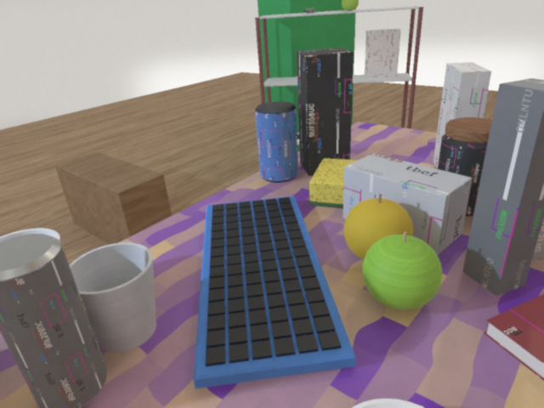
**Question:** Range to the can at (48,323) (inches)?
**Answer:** ~10.4 in

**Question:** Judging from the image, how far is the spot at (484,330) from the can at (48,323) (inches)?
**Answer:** ~13.8 in

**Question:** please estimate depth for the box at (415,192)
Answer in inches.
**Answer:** ~17.5 in

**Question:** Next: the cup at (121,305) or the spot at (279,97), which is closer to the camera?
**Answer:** the cup at (121,305)

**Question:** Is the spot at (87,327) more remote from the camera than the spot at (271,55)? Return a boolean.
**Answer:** false

